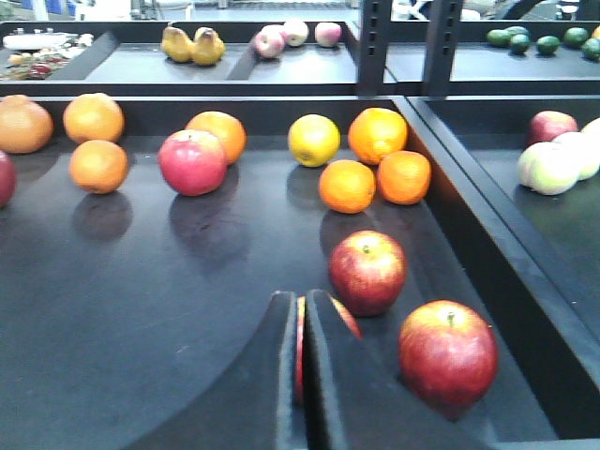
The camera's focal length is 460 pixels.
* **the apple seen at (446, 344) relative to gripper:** 11 centimetres to the right, 14 centimetres down and 18 centimetres forward
